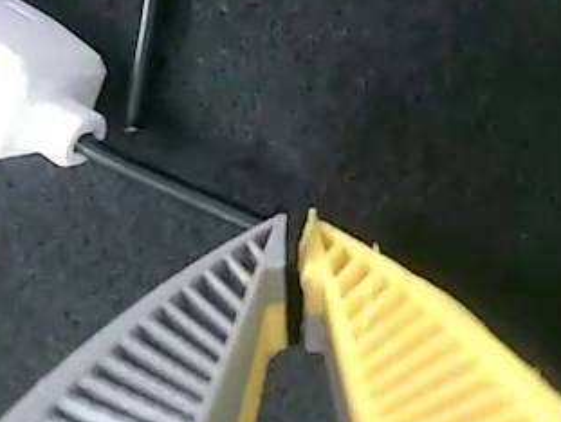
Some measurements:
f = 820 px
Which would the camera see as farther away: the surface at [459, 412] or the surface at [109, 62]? the surface at [109, 62]
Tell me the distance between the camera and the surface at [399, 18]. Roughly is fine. 13 cm
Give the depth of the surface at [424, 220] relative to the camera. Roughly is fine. 13 cm
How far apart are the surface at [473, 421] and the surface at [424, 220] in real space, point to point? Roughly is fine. 5 cm
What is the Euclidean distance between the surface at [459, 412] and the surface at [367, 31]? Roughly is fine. 7 cm
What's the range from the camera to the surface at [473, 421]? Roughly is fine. 9 cm
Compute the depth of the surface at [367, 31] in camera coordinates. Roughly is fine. 13 cm
